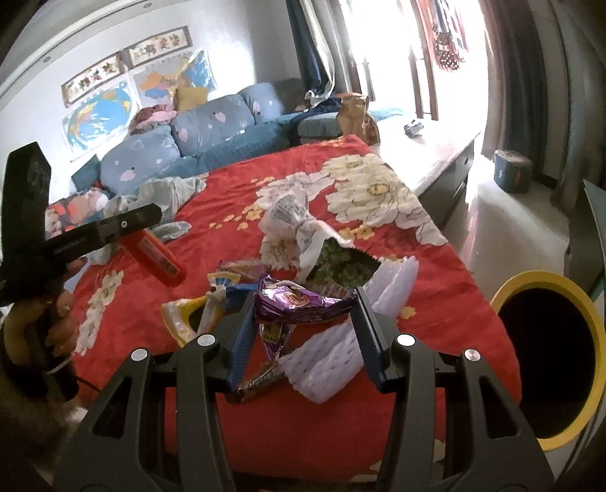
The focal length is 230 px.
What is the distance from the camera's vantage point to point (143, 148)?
75.99 inches

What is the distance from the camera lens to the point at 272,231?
310 millimetres

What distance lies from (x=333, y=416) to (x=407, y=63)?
274.0 centimetres

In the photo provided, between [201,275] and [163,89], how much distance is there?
116.81 inches

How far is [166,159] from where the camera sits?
2.086m

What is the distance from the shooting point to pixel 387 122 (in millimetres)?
1408

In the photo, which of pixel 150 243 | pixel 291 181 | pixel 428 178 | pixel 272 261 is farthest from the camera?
pixel 428 178

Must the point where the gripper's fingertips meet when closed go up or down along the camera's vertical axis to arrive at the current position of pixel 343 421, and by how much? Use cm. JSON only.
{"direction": "down", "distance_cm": 9.9}

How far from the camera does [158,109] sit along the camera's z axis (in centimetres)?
201.7

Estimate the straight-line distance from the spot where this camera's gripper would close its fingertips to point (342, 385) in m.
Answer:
0.070

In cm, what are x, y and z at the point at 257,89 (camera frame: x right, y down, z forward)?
(-58.8, -195.6, 251.9)

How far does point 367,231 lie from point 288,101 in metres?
2.961

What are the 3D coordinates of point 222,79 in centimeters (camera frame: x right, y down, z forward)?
(-106.2, -211.9, 238.8)

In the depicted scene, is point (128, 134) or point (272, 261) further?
point (128, 134)

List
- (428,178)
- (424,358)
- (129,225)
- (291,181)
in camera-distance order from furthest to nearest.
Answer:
1. (428,178)
2. (291,181)
3. (129,225)
4. (424,358)

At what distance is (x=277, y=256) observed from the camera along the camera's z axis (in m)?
0.312

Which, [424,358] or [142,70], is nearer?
[424,358]

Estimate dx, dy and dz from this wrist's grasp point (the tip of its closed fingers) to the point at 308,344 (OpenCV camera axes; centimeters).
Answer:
(0.3, 4.3, 3.7)

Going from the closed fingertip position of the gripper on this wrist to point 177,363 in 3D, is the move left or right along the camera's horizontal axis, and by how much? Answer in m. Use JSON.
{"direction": "left", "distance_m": 0.044}

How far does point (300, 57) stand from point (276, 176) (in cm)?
259.4

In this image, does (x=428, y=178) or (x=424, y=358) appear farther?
(x=428, y=178)

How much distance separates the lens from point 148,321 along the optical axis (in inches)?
10.18

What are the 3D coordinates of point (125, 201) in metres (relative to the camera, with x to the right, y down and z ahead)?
(-0.463, -0.104, 0.472)

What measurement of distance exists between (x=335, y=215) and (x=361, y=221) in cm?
4.6

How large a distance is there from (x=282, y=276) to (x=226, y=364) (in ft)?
0.683

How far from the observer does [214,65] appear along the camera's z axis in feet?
7.335

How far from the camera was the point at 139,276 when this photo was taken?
1.159 ft
